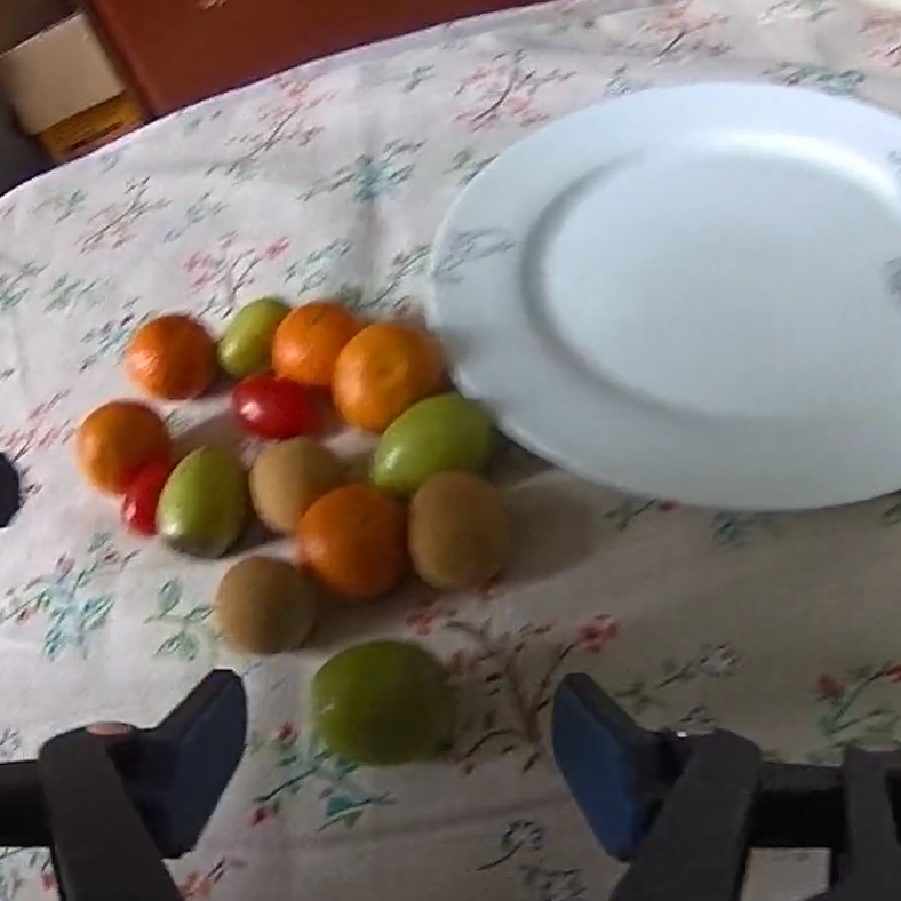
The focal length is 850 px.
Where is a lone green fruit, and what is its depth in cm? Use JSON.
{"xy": [383, 704], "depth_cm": 18.3}
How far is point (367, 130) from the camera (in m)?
0.37
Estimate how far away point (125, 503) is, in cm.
26.0
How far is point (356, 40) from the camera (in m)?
0.40
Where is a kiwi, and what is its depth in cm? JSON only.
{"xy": [266, 600], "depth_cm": 21.2}
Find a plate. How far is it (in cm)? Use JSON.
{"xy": [727, 294], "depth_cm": 24.8}
